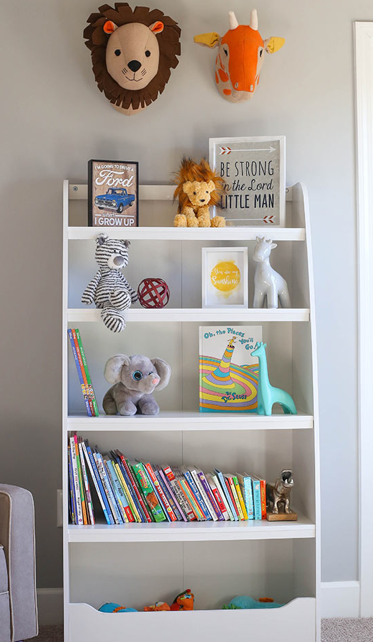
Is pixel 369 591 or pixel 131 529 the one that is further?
pixel 369 591

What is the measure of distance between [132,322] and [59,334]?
10.1 inches

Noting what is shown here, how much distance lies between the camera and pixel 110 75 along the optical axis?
2128mm

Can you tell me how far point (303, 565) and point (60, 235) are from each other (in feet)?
4.51

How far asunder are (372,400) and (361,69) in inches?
46.7

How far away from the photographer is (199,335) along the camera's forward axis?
7.11 ft

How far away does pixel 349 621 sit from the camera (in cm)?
219

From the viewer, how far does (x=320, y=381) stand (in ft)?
7.47

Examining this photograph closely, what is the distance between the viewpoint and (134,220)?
2087 millimetres

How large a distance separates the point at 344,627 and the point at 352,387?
0.81 m

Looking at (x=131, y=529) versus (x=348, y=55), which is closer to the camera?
(x=131, y=529)

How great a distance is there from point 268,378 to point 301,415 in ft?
0.74

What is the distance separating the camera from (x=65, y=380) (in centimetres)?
191

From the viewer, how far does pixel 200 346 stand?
2.13 m

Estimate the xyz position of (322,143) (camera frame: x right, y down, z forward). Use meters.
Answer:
(0.49, -0.64, 2.28)

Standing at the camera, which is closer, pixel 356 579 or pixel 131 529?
pixel 131 529

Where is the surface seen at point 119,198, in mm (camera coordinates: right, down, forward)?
(-219, -401, 2075)

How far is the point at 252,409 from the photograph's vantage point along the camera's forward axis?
83.4 inches

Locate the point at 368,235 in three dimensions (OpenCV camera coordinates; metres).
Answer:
(0.65, -0.31, 2.29)

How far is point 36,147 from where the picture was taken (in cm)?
220

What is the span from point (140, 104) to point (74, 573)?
5.27 feet
